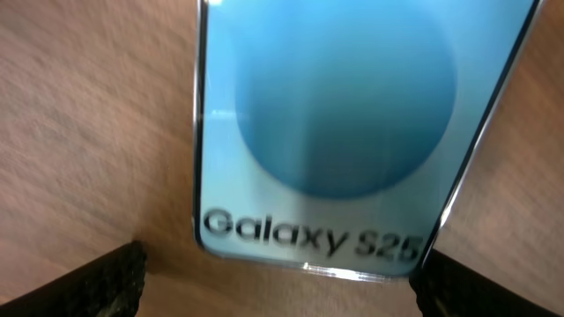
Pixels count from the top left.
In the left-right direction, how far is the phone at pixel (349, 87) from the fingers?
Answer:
Right: 1.7 cm.
